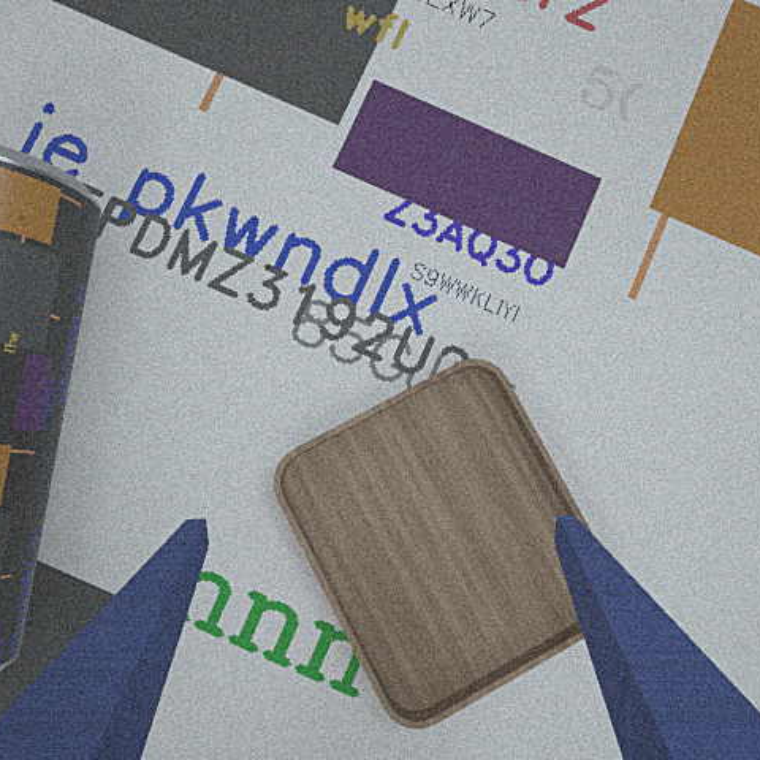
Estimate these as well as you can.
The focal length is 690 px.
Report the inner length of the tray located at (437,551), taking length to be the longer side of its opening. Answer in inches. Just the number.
3.3

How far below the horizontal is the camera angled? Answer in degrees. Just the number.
84

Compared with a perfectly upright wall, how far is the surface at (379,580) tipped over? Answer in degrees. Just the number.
90

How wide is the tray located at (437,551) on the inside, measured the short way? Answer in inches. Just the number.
2.9

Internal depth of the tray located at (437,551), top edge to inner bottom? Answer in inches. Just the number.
0.4

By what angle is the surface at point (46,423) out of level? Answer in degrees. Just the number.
85

